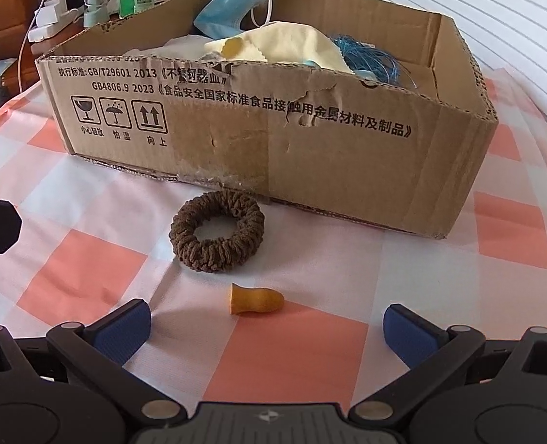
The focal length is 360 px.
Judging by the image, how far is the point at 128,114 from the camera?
17.6 centimetres

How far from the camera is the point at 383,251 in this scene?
0.175 meters

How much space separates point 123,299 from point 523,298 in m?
0.198

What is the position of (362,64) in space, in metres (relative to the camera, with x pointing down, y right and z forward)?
(-0.123, 0.070, 0.259)

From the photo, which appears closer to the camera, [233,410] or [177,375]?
[233,410]

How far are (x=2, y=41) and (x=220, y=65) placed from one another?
79.3 centimetres

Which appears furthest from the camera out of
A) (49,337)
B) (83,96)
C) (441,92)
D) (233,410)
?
(441,92)

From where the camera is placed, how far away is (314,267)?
169 millimetres

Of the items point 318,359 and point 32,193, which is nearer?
point 318,359

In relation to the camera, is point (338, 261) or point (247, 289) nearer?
point (247, 289)

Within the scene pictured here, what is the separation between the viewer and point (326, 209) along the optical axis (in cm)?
18.2

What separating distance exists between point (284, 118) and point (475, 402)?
0.420ft

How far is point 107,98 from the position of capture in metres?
0.173

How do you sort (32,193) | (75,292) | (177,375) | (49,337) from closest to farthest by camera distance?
(49,337) → (177,375) → (75,292) → (32,193)

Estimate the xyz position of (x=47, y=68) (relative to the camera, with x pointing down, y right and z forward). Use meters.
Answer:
(-0.090, -0.132, 0.168)

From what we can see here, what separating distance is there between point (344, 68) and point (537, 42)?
1.038 feet

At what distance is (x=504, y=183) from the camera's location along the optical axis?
0.214 meters

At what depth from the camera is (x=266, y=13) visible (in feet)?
1.098

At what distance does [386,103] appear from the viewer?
131mm

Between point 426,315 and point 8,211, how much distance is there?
0.567ft

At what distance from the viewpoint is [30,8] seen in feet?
1.877

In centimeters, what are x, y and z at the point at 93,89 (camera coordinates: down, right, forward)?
(-7.2, -9.8, 17.0)

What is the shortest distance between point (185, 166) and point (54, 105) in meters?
0.099
